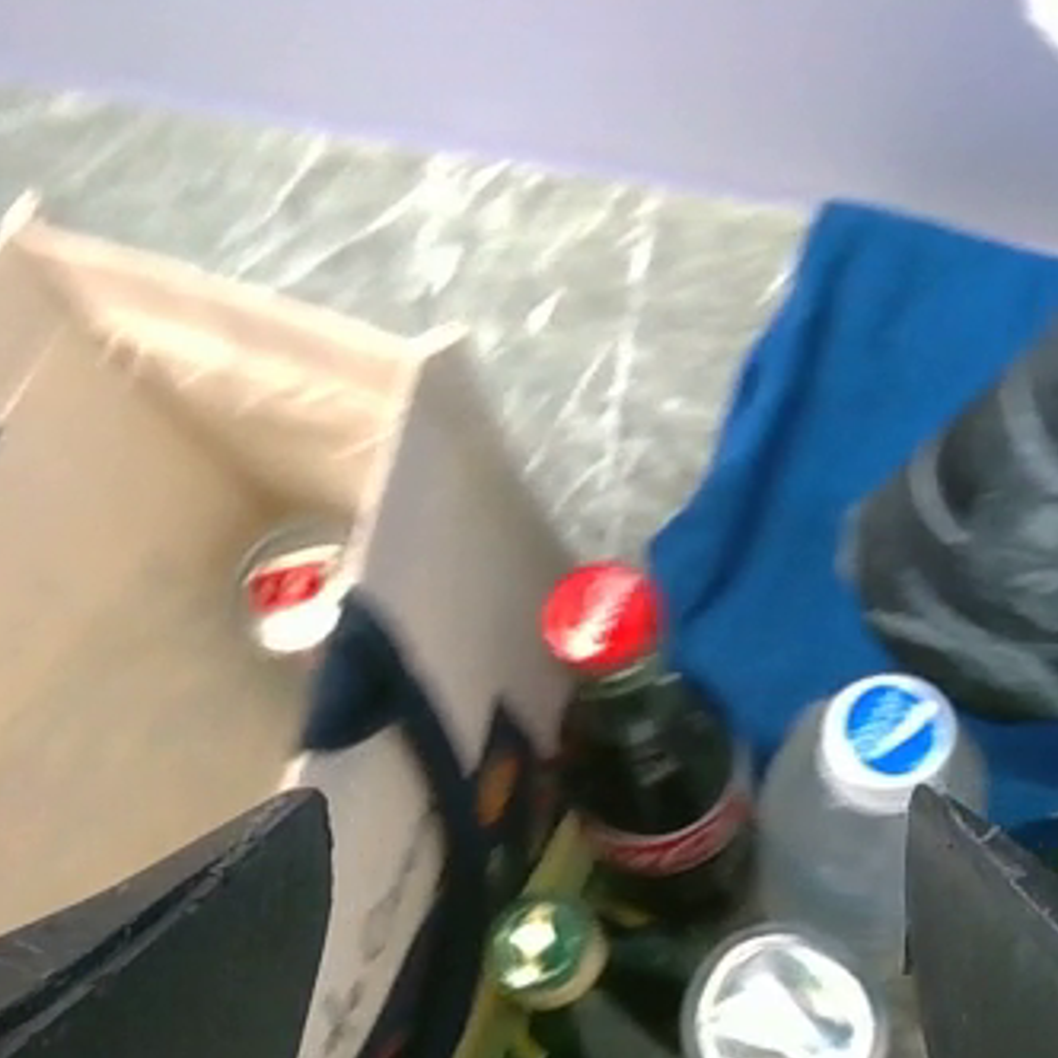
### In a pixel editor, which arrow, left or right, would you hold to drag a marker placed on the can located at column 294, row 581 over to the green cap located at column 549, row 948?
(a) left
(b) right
(b)

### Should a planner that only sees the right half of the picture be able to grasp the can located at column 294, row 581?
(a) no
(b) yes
(a)

